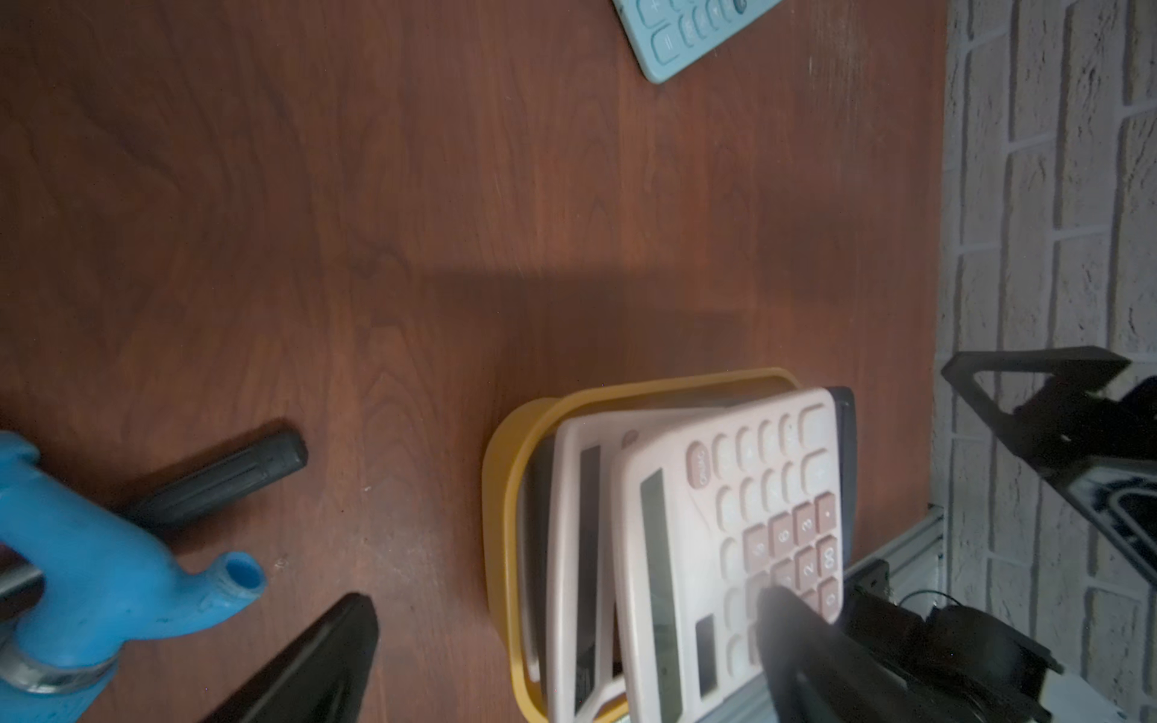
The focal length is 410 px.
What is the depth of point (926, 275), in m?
0.568
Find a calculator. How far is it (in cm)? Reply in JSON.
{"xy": [725, 503], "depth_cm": 16.0}
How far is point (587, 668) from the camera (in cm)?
15.9
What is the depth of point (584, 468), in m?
0.157
